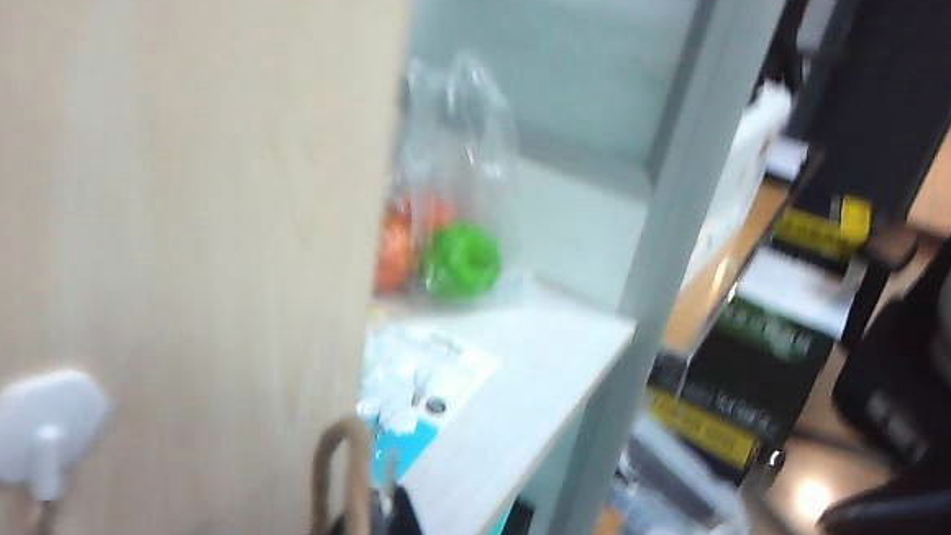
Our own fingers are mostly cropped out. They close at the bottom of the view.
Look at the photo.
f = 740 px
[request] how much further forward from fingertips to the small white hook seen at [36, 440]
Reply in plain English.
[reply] Close to 2.6 inches.
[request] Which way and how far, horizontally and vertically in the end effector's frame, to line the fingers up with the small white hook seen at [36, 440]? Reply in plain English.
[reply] Move 3.7 inches to the left and 2.3 inches down.
